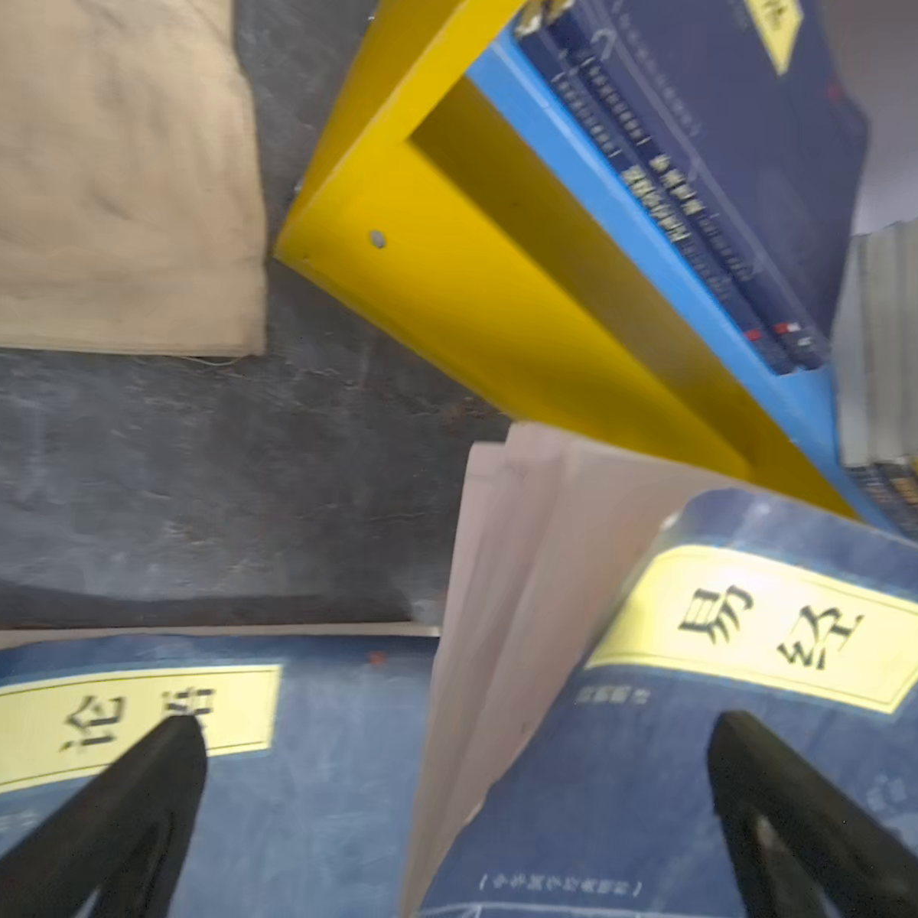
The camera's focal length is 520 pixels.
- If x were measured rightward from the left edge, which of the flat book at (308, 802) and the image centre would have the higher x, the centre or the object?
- The centre
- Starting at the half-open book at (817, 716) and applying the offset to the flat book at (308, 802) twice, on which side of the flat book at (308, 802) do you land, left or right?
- Left
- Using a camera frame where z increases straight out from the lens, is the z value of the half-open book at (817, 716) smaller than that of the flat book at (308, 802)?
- Yes
